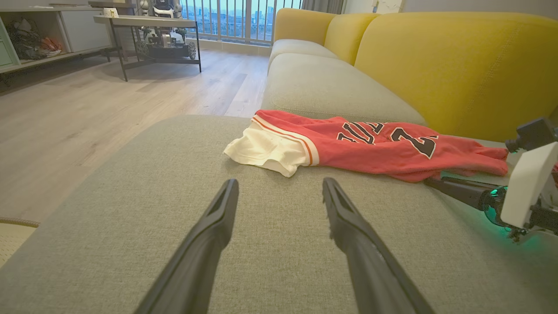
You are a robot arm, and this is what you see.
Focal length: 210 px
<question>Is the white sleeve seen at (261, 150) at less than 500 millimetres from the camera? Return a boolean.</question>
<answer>true</answer>
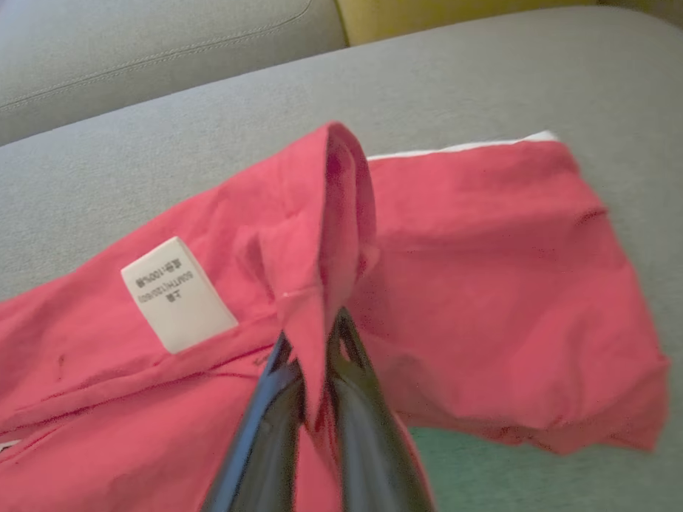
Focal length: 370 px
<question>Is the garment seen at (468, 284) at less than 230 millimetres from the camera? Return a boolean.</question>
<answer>true</answer>
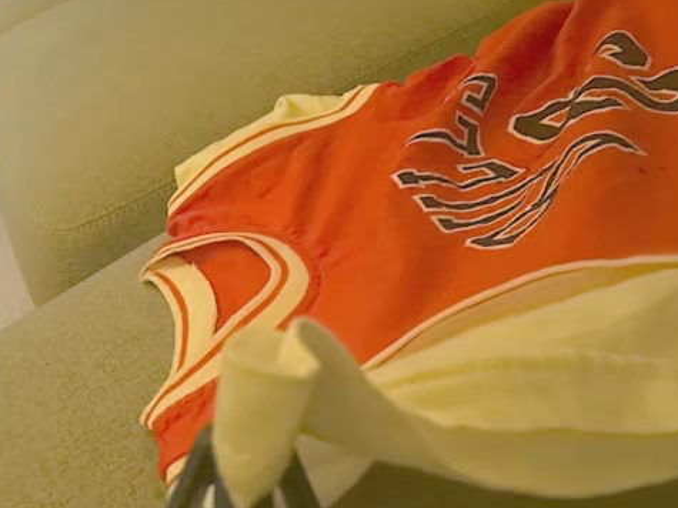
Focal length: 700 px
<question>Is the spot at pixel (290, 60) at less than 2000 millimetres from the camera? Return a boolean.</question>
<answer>true</answer>
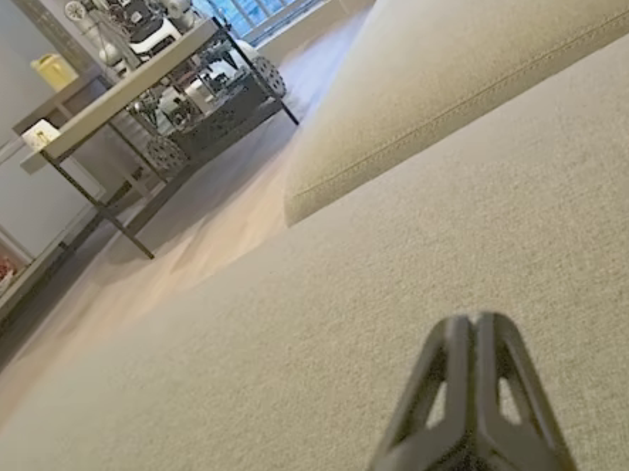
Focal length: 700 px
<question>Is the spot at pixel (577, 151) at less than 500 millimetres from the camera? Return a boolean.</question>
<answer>true</answer>
